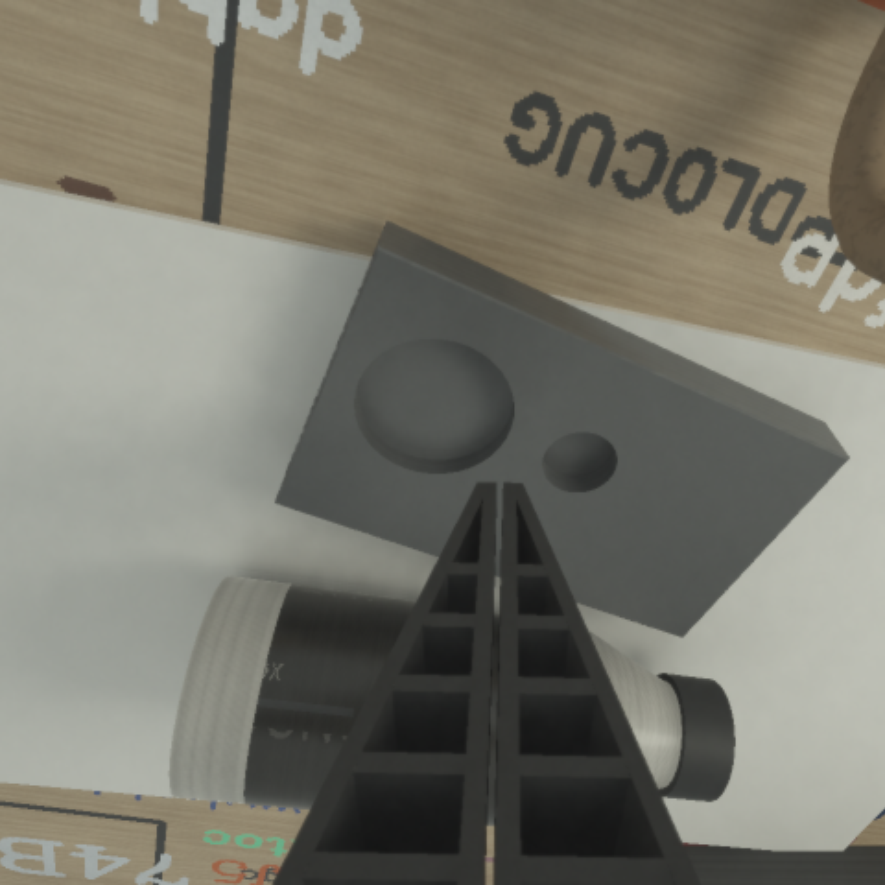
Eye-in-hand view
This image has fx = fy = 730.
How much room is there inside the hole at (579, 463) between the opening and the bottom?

6 mm.

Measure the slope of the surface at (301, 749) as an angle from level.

28°.

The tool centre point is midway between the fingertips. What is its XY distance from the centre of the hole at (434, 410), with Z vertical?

14 mm.

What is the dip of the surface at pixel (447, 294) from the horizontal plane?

1°.

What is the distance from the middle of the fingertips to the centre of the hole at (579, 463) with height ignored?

18 mm.

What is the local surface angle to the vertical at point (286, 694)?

37°.

